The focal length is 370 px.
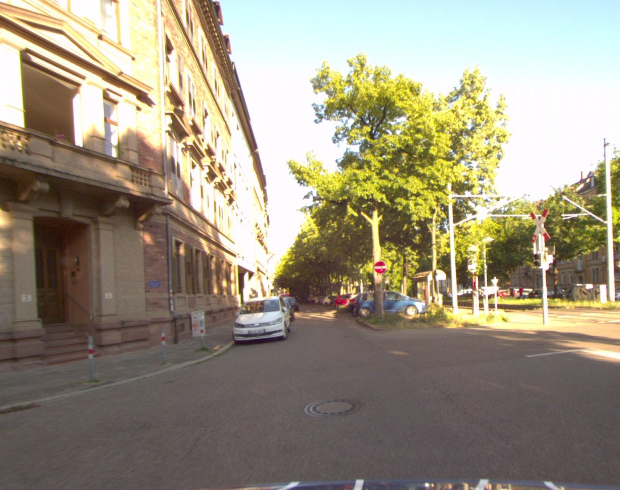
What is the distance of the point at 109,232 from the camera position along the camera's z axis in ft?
39.3

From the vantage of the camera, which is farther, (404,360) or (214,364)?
(214,364)

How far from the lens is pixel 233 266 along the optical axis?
2629 centimetres

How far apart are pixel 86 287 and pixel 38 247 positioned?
1.82 m

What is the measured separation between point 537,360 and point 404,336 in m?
5.74

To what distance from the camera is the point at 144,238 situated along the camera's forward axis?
1307cm

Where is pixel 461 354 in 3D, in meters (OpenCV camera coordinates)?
(3.70, 2.64, 8.21)

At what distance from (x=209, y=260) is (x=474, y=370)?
15.3 meters

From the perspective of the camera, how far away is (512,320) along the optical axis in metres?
15.7

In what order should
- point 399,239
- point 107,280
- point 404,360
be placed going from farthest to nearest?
point 399,239 → point 107,280 → point 404,360

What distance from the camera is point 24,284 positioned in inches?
391

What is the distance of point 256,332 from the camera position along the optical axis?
1262 cm

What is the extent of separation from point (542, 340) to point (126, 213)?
43.6ft

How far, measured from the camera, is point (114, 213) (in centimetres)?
1162

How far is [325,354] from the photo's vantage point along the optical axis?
9.71m

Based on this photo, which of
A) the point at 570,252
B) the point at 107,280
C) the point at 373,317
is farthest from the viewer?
the point at 570,252

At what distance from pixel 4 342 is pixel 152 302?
4055 millimetres

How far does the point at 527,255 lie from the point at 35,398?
39.6 metres

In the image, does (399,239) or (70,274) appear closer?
(70,274)

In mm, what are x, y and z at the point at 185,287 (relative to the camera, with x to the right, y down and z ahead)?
(-4859, 1792, 15504)

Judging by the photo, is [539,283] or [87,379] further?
[539,283]

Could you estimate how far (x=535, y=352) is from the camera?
8.07 meters

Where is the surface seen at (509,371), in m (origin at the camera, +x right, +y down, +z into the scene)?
(3.85, 2.40, 6.34)
